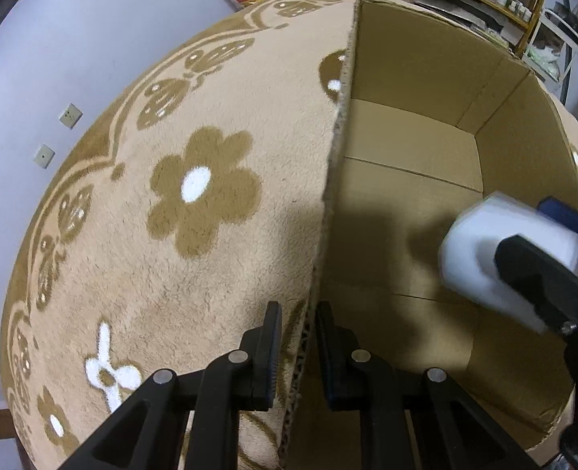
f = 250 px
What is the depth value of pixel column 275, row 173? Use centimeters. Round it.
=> 20 centimetres
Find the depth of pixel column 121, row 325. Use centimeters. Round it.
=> 18 centimetres
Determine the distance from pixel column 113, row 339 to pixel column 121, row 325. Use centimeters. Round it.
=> 2 centimetres
